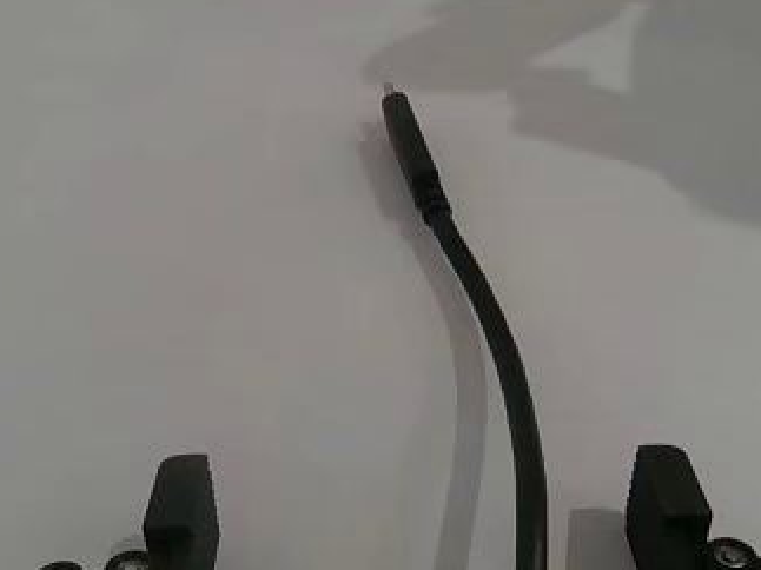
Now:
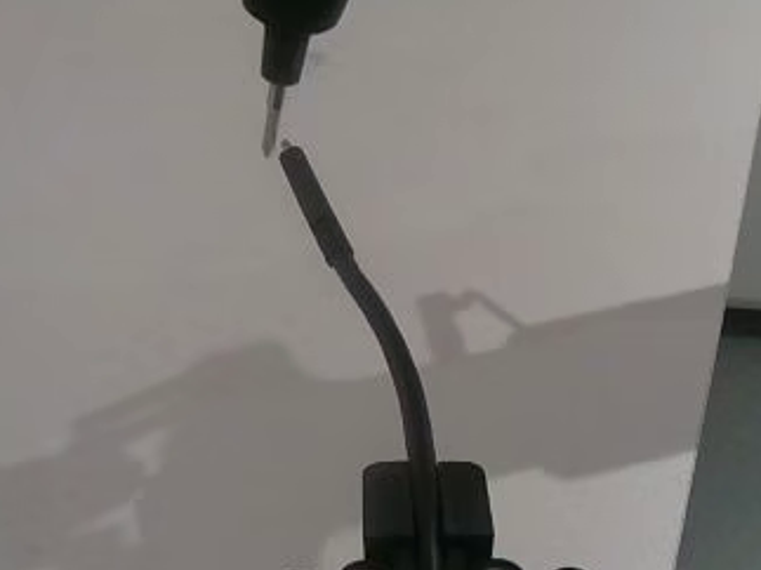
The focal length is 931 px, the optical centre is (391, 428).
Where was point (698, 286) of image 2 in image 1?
out of view
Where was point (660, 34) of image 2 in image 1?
out of view
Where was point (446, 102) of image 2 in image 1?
out of view
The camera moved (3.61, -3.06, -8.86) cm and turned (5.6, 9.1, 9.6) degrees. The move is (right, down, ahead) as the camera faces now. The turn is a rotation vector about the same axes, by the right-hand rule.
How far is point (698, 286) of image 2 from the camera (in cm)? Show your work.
Same point in image 1: out of view, so can't triangulate
Estimated depth ≈ 36.9 cm
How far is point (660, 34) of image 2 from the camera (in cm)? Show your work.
Same point in image 1: out of view, so can't triangulate
Estimated depth ≈ 48.7 cm
